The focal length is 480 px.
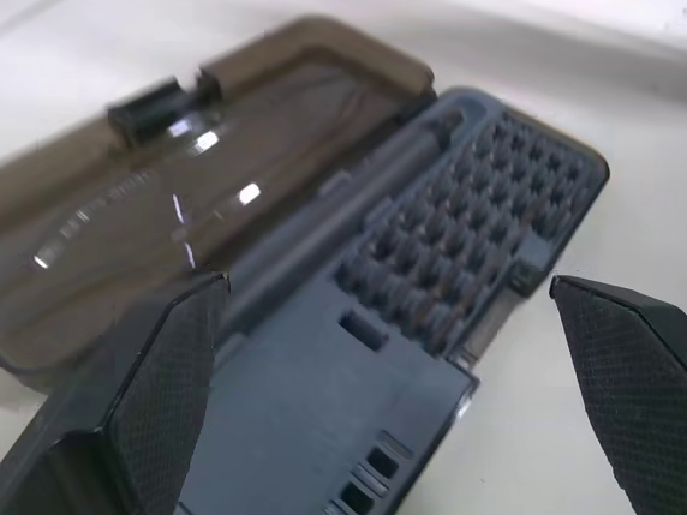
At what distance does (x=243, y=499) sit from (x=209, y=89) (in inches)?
6.59

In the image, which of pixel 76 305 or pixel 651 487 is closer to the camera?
pixel 651 487

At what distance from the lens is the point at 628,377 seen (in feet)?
0.246

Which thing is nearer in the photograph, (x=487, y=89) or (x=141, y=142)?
(x=141, y=142)

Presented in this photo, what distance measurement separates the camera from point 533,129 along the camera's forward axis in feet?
0.670

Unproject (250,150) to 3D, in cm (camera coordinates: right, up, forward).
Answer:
(-3.8, 4.4, 19.3)

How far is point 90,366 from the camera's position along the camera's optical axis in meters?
0.065

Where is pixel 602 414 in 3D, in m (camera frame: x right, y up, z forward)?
(0.046, -0.028, 0.083)

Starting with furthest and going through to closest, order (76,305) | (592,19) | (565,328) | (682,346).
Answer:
1. (592,19)
2. (76,305)
3. (565,328)
4. (682,346)

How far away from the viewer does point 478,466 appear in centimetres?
13.2

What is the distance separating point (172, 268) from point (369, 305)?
6.5 centimetres

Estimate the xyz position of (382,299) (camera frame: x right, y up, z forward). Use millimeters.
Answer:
(12, -13, 147)

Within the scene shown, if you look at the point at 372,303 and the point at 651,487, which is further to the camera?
the point at 372,303

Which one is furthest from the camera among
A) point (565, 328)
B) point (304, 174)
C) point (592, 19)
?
point (592, 19)

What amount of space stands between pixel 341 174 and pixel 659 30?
289 millimetres

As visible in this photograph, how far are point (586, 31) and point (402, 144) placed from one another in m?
0.207

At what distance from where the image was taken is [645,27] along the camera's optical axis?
0.315m

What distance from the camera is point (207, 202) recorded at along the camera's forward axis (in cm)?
17.4

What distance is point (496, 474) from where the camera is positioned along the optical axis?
5.16 inches

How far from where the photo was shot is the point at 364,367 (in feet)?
0.436

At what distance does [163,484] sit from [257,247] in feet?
0.288

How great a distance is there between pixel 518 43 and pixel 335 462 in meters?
0.262

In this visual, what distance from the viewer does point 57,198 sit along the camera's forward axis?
0.549 ft
